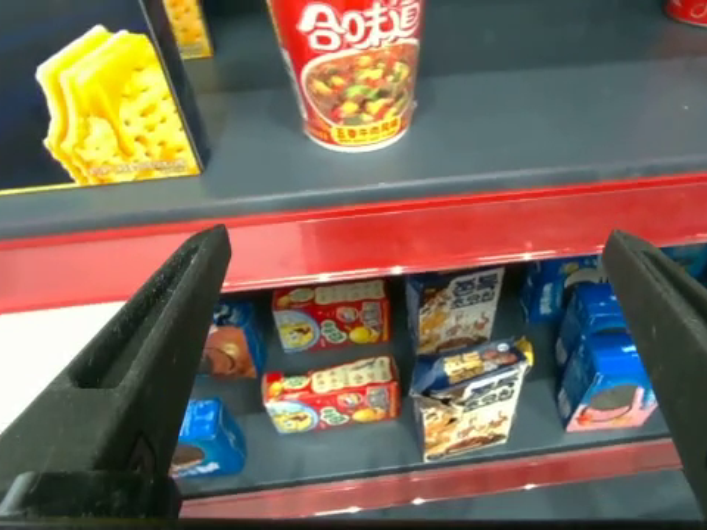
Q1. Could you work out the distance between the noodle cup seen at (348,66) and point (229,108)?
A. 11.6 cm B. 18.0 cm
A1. A. 11.6 cm

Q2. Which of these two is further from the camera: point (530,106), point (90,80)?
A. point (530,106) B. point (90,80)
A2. A. point (530,106)

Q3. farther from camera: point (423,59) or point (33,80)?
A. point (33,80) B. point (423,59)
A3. B. point (423,59)

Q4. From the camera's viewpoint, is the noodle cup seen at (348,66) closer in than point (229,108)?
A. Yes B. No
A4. A. Yes

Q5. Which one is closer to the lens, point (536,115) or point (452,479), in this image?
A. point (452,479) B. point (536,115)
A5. B. point (536,115)

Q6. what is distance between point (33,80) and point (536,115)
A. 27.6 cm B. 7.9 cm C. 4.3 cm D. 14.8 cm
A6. A. 27.6 cm

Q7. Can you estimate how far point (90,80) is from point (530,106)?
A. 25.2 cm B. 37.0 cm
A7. A. 25.2 cm

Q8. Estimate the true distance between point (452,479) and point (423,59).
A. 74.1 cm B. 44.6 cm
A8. B. 44.6 cm

